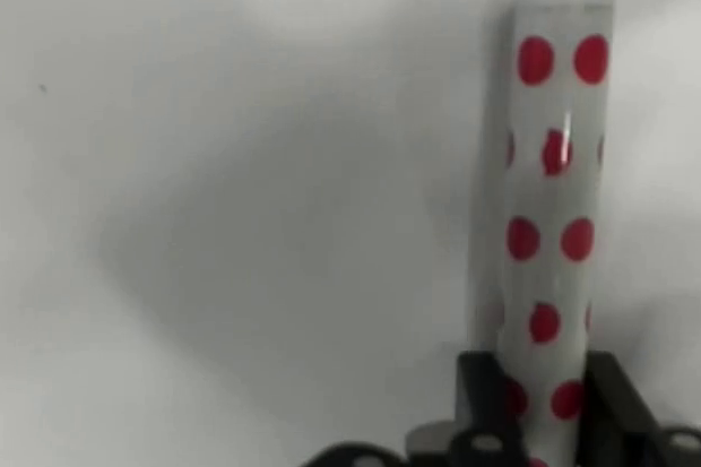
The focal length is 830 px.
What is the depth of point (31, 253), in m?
0.174
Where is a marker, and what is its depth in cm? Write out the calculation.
Position in the image: (559, 195)
Edge pixels: (502, 232), (595, 238)
Size in pixels = √((595 - 502)² + (238 - 232)²) = 93 px
Real size ≈ 1.7 cm
Depth = focal length · real size / size in pixels = 830 · 1.7 / 93 = 15.2 cm
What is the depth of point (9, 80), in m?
0.164
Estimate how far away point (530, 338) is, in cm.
15.8
